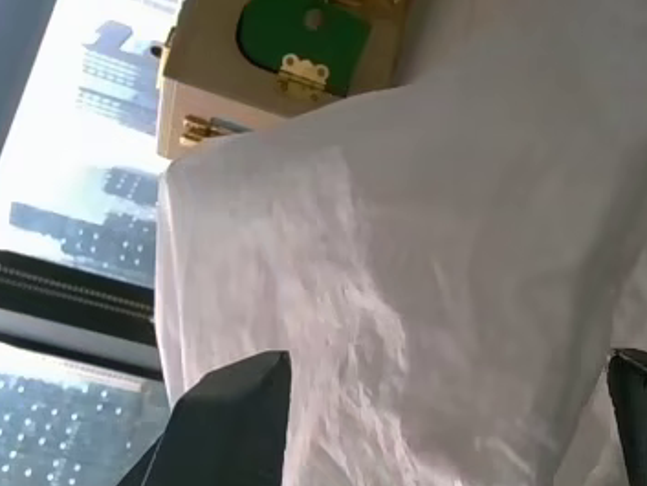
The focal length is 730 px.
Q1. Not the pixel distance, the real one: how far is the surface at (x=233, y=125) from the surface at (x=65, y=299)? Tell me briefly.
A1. The distance is about 358 mm.

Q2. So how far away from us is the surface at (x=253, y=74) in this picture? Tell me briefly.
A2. Looks like 485 mm.

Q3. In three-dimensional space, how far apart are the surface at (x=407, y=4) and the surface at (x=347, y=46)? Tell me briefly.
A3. roughly 61 mm

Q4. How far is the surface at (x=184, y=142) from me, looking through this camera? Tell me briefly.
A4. 526 mm or so.

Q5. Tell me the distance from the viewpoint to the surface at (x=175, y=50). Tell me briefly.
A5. About 474 mm from the camera.

